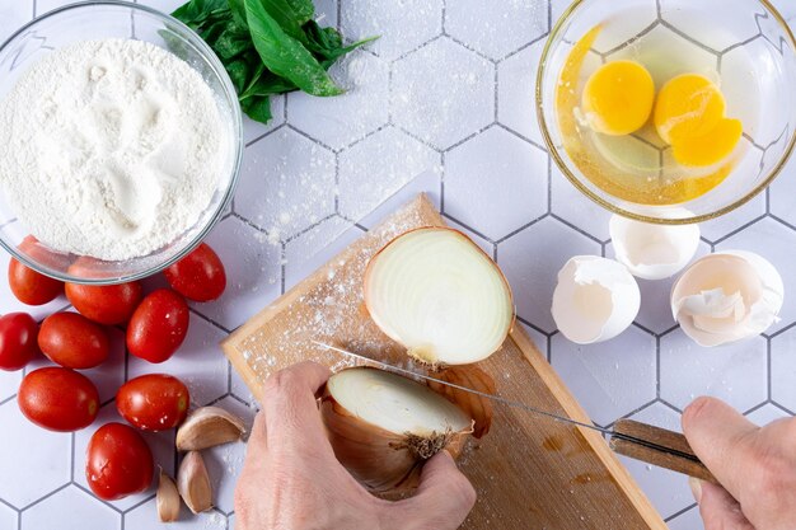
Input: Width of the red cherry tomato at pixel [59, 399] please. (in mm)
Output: 31 millimeters
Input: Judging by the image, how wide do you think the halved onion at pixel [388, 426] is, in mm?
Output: 67 millimeters
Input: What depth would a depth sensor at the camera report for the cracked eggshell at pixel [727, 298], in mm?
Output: 682 millimeters
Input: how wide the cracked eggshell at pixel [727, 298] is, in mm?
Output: 44 millimeters
